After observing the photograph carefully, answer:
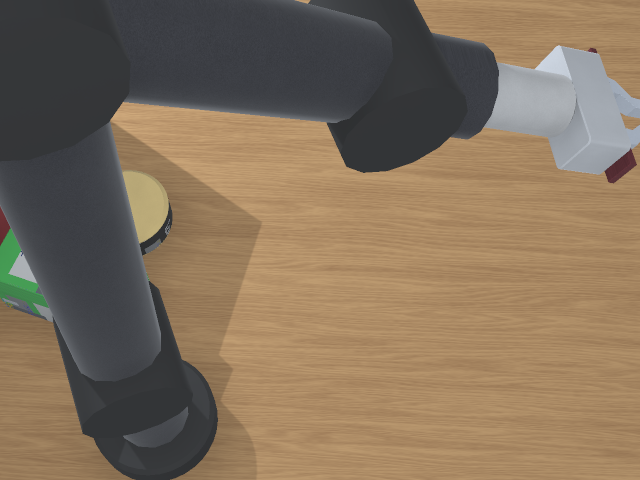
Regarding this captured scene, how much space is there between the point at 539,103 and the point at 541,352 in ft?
1.120

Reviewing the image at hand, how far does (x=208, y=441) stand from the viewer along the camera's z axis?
84.4cm

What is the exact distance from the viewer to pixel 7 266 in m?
0.865

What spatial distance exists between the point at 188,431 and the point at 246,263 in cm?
18.6

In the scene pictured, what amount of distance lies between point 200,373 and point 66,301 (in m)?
0.323

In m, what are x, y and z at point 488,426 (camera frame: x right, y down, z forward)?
(0.153, 0.169, 0.871)

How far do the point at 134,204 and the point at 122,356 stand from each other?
324mm

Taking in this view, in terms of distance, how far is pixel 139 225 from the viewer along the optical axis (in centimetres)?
92.5

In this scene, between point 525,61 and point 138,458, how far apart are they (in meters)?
0.586

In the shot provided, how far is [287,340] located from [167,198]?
183mm

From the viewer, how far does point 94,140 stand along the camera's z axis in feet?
1.434

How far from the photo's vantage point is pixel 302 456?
2.821 ft

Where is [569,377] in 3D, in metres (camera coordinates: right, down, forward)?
(0.231, 0.127, 0.891)

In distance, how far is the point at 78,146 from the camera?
428 millimetres

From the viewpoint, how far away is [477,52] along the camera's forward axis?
1.979 ft

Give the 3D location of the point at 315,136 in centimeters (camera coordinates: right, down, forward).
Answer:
(-0.5, -10.9, 101.1)

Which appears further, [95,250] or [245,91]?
[95,250]

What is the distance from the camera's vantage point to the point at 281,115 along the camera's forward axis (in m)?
0.522

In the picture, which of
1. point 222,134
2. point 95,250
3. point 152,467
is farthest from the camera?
point 222,134

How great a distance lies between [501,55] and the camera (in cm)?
105.7

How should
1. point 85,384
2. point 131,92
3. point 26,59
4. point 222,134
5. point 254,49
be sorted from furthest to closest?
1. point 222,134
2. point 85,384
3. point 254,49
4. point 131,92
5. point 26,59

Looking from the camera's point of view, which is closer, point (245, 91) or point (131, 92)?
point (131, 92)
